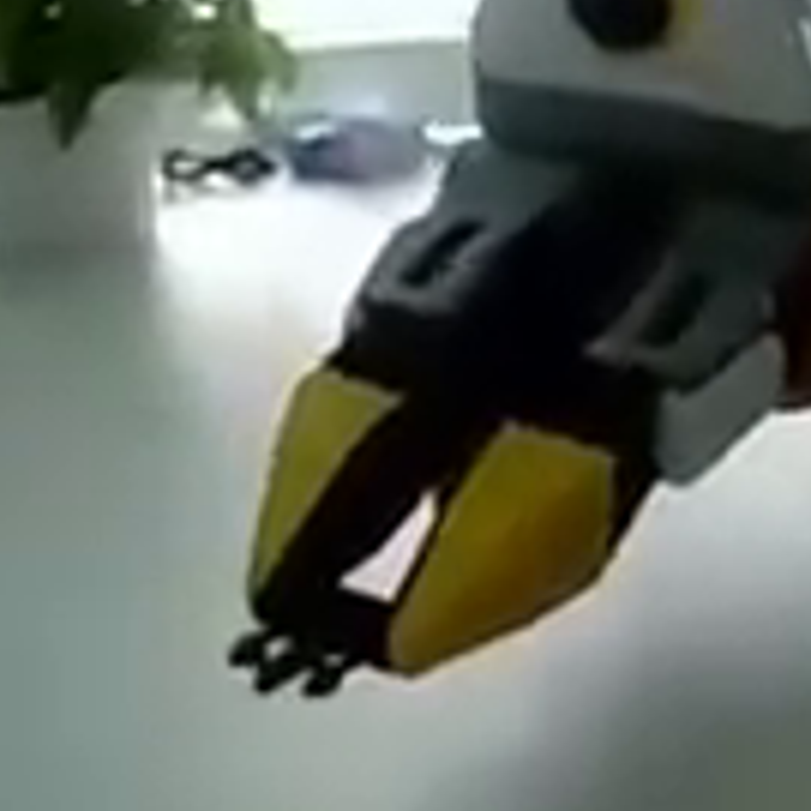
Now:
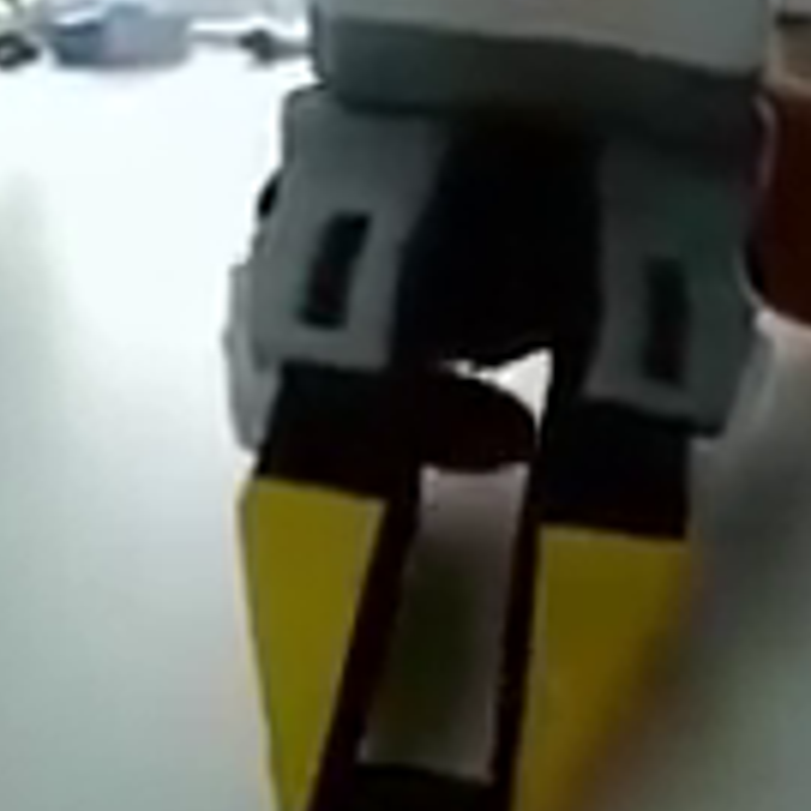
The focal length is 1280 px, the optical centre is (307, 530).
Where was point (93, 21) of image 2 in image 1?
[329, 135]
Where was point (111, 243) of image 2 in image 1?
hidden
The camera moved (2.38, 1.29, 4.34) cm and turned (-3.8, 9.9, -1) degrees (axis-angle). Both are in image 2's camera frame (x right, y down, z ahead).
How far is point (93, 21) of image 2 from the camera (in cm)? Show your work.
Match in image 1: (329, 135)
Lens distortion: too large to triangulate
Depth ≈ 118.8 cm
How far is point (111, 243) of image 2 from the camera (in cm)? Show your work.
Match in image 1: hidden, so can't triangulate
Depth ≈ 49.9 cm
